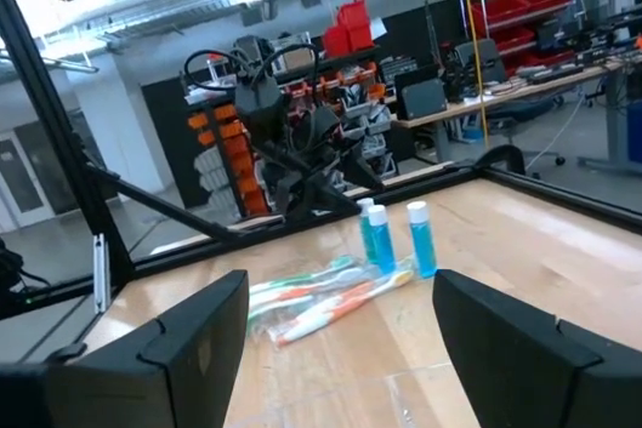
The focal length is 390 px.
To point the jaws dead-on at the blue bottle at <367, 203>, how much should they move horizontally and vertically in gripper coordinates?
Shift 0.071 m right and 0.104 m down.
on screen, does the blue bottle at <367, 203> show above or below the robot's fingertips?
In the image, the blue bottle at <367, 203> is above the robot's fingertips.
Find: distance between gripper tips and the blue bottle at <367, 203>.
The blue bottle at <367, 203> is 0.405 m away.
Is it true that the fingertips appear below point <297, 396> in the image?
No.
